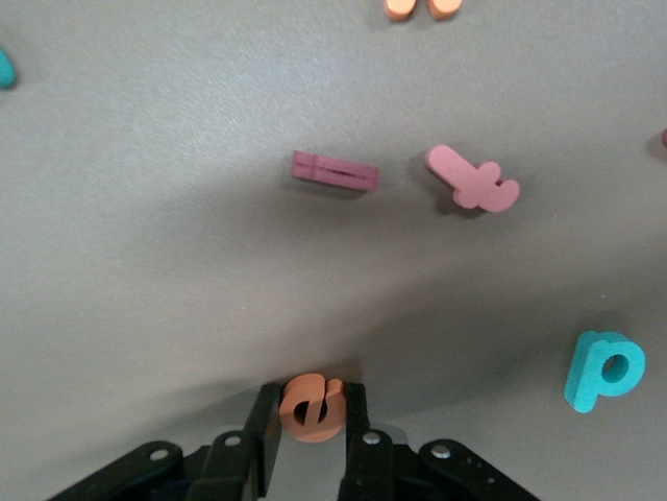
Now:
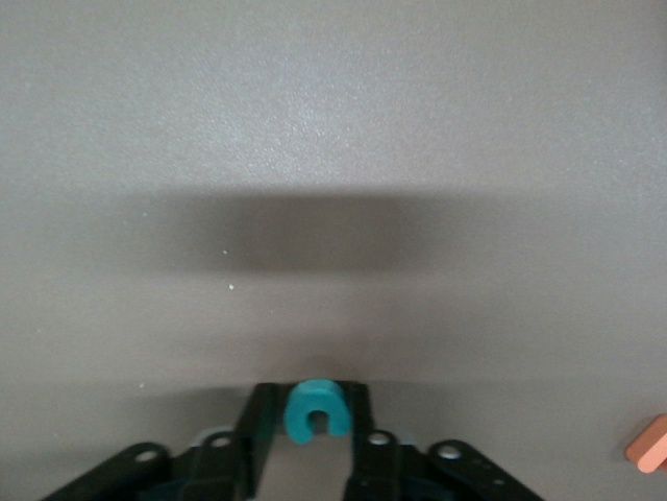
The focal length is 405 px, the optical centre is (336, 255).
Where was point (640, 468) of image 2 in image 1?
[392, 9]
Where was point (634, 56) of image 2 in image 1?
out of view
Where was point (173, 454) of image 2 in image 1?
on the gripper
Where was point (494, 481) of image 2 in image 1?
on the gripper
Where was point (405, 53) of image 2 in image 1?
out of view
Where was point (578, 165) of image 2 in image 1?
out of view
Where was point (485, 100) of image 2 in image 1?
out of view
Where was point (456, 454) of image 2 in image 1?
on the gripper
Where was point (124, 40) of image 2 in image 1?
out of view
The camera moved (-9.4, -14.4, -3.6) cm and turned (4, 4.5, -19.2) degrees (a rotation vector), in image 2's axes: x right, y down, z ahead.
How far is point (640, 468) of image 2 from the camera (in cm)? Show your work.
Same point in image 1: (392, 9)
Lens distortion: small
Without the rotation = (392, 9) rotated by (-4, -4.5, 19.2) degrees = (428, 74)
Parallax in y = 74 - 468 = -394 px
Pixels from centre = 74 - 255 = -181 px
Depth = (focal length · move down - pixels from centre · move ahead) / parallax = (405 · (-14.4) - (-181) · (-3.6)) / (-394) = (-5832 - 651.6) / (-394) = -6483.6 / (-394) = 16.5 cm
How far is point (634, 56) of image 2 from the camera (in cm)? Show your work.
Same point in image 1: out of view, so can't triangulate
Estimated depth ≈ 14.1 cm
